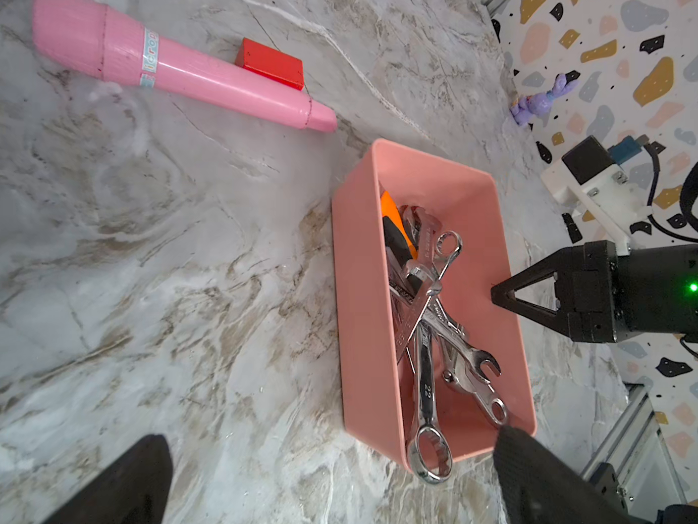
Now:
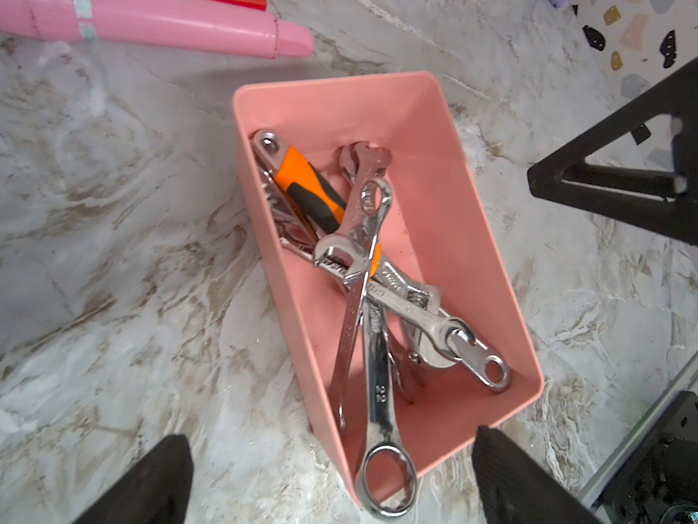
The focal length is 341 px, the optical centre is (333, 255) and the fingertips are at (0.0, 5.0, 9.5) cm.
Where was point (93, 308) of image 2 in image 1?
[109, 343]
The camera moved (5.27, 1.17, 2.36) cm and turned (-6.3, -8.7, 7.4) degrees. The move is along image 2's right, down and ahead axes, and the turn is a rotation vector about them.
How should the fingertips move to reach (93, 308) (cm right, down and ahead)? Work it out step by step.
Same point in image 1: (109, 343)
Lens distortion: small
With the camera's turn undone = (109, 343) rotated by (6.3, 8.7, -7.4) degrees = (190, 321)
Disparity in x = 190 − 93 = 97 px
Pixels from centre = 190 − 333 = -143 px
Depth = (focal length × move right − pixels from centre × move ahead) / disparity = (341 × 5.27 − (-143) × 2.36) / 97 = (1797.07 − (-337.48)) / 97 = 2134.55 / 97 = 22.0 cm
Right of the camera ≈ -15.5 cm
Down from the camera ≈ 3.2 cm
Offset = (right, down, depth) − fingertips = (-15.5, 3.2, 22.0) − (0.0, 5.0, 9.5) = (-15.5, -1.8, 12.5) cm
Would closing now pinch that exact spot? no
